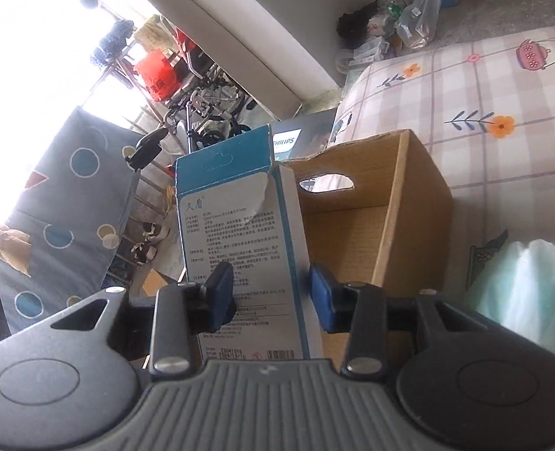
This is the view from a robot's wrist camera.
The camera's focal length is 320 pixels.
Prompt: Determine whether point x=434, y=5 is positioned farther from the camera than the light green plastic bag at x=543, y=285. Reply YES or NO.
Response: YES.

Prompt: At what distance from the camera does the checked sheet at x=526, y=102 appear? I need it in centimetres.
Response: Roughly 29.5 centimetres.

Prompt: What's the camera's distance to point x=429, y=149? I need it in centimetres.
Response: Roughly 38.9 centimetres.

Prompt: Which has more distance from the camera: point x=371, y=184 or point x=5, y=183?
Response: Point x=5, y=183.

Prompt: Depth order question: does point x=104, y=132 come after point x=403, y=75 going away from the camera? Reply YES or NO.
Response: YES.

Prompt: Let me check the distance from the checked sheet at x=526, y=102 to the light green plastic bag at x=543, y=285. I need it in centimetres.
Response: Roughly 28.1 centimetres.

